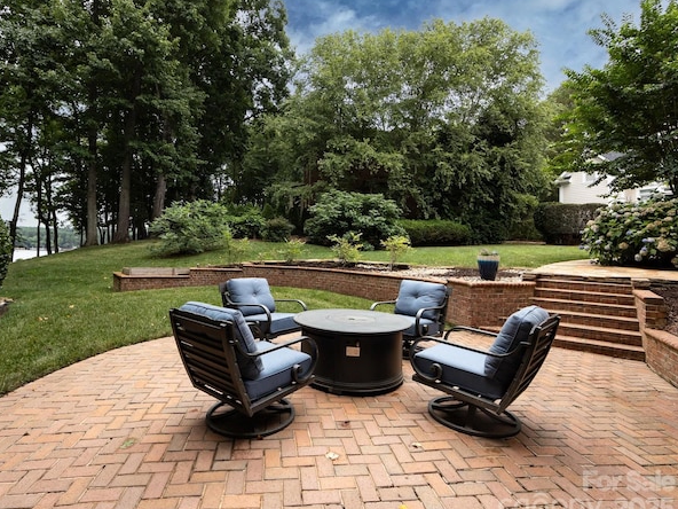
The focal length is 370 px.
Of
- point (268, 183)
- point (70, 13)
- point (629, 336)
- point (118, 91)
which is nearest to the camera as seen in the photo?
point (629, 336)

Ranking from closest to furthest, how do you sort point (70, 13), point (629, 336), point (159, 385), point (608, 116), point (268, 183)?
point (159, 385) → point (629, 336) → point (608, 116) → point (70, 13) → point (268, 183)

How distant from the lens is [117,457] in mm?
2410

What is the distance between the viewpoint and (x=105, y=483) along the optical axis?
2.16 meters

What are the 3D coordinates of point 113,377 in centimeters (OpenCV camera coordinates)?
(-232, 127, 378)

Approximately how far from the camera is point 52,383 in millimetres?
3634

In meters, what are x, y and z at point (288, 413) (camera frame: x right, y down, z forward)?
(-0.43, 1.33, 3.08)

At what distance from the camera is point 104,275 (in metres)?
10.6

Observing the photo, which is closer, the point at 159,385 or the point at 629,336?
the point at 159,385

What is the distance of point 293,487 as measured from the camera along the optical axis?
2.16m

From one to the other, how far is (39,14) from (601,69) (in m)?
18.6

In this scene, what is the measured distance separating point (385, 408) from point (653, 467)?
6.06ft

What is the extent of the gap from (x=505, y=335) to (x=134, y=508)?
257cm

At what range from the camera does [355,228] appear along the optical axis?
1332 centimetres

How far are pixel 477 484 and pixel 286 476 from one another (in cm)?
115

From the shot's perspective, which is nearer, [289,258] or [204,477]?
[204,477]

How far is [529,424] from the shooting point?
120 inches

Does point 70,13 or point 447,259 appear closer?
point 447,259

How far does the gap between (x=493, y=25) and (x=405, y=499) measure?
64.2 ft

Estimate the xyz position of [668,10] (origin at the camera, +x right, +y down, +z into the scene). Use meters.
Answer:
(7.29, -5.39, 8.46)

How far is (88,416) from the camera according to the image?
2.96 meters

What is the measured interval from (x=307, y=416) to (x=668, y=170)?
9758 millimetres

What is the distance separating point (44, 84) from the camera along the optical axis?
46.9 ft
